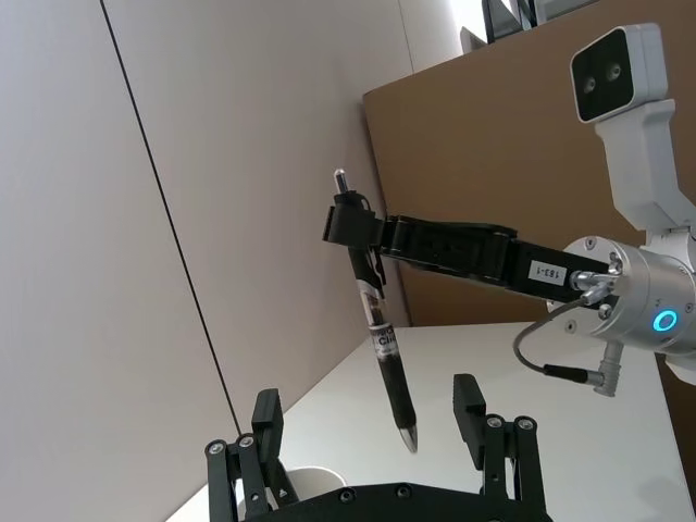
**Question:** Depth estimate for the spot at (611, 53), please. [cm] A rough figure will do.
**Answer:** 24 cm

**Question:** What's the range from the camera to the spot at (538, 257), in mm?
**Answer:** 213 mm

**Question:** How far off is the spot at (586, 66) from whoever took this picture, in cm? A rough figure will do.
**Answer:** 26 cm

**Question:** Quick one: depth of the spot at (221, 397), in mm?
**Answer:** 564 mm

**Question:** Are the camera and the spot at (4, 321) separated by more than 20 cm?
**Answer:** yes

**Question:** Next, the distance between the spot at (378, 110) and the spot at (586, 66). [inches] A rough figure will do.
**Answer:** 29 in

